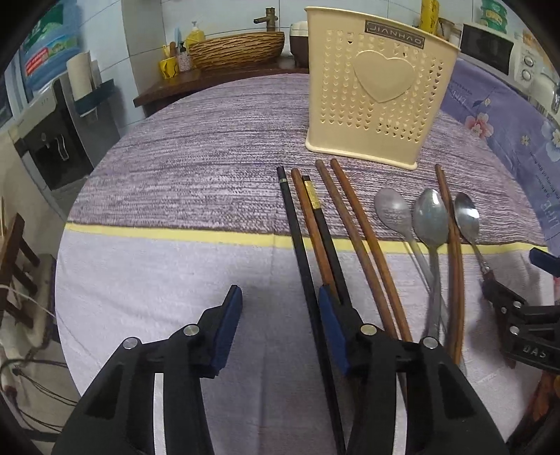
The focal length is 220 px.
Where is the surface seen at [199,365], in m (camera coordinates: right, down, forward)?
(-0.027, 0.044, 0.059)

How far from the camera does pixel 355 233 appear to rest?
150 mm

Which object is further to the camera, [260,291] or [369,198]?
[369,198]

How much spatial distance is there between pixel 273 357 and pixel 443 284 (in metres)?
0.13

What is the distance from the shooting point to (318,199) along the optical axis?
17.6 cm

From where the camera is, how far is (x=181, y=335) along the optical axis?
0.226ft

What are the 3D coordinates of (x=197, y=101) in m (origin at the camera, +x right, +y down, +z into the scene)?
(-0.170, -0.273, 0.354)

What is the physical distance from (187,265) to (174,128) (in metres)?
0.25

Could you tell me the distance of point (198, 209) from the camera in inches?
6.77

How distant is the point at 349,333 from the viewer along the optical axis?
7.4 cm

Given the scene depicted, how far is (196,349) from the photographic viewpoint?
0.07m

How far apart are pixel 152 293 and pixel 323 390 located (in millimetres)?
126

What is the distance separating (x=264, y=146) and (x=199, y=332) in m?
0.21

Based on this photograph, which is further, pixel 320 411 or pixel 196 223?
pixel 196 223

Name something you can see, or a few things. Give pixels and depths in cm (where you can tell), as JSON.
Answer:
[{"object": "microwave", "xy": [490, 49]}, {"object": "striped purple cloth", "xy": [192, 168], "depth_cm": 20.7}, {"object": "wicker basin", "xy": [237, 49]}, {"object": "cream plastic utensil holder", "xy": [378, 98], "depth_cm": 15.2}]

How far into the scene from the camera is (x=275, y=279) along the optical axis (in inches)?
5.30

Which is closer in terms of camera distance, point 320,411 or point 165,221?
point 320,411

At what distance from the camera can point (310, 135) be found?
0.691ft
